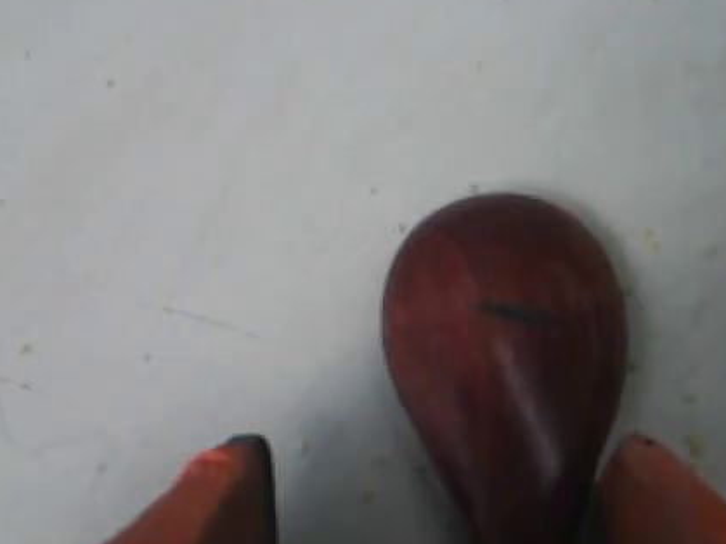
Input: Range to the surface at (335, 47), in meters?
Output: 0.171 m
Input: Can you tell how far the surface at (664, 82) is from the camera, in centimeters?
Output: 15.8 cm
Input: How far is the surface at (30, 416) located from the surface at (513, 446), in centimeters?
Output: 7.7 cm
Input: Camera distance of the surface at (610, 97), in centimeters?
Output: 15.8 cm
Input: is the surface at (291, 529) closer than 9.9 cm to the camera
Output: no
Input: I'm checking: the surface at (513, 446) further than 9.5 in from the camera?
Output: no
